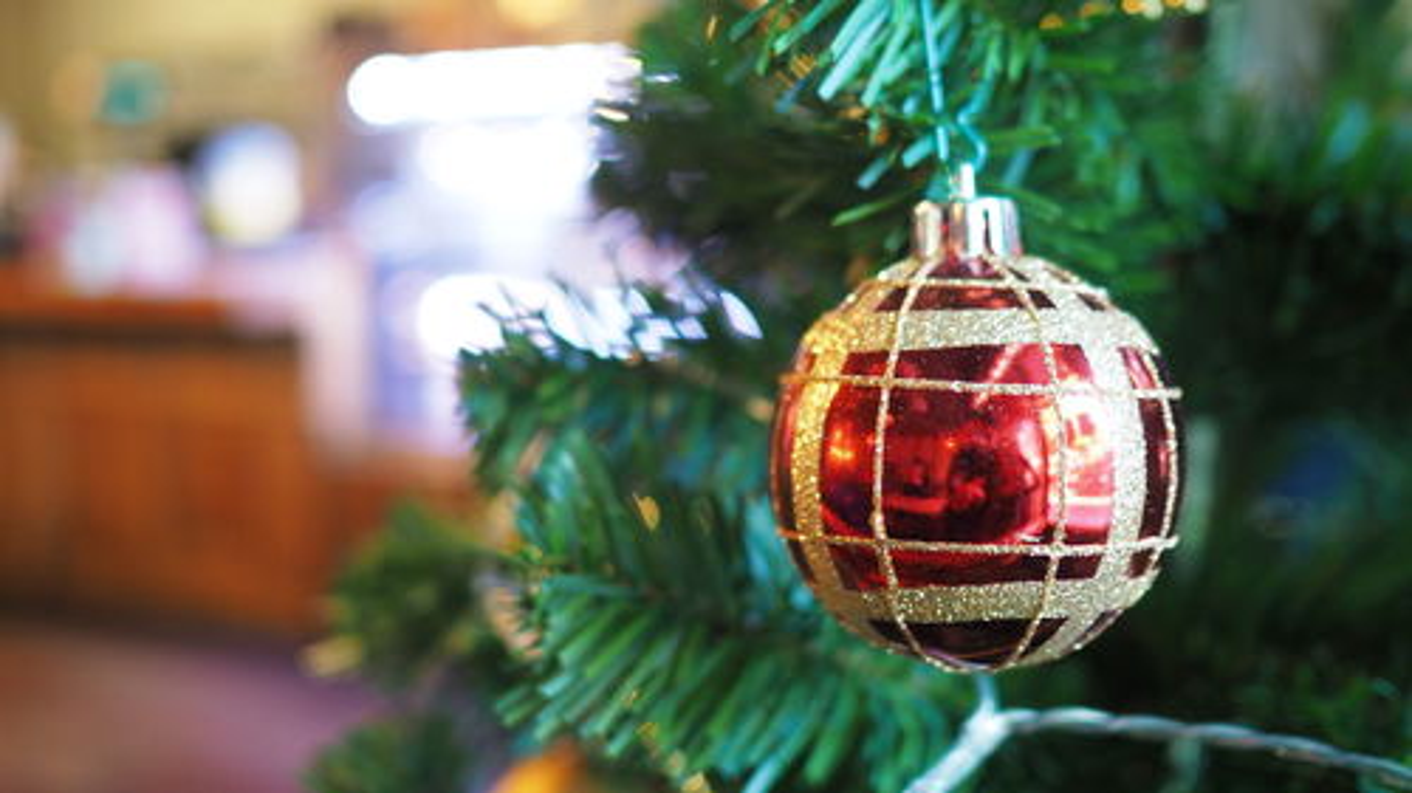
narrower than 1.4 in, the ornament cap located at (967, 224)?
Yes
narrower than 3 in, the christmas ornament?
Yes
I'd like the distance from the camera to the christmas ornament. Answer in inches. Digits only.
13
